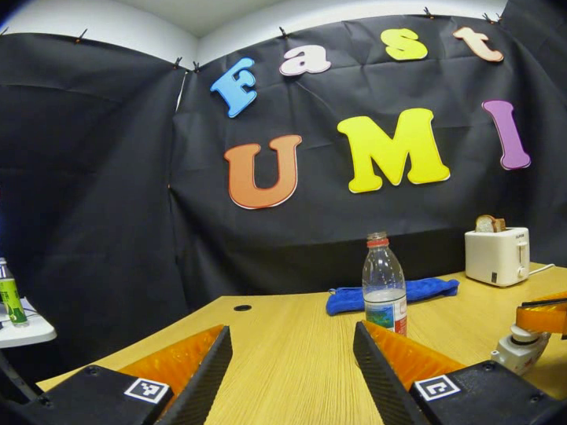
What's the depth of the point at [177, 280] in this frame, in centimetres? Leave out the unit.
86.8
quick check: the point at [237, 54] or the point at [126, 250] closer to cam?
point at [126, 250]
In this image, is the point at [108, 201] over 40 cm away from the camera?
Yes
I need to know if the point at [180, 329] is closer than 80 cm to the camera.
Yes
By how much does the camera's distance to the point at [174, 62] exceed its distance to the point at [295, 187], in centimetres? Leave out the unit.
30.9
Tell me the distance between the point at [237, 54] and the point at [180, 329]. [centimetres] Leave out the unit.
130.0
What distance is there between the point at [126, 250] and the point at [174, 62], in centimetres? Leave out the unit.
118.2
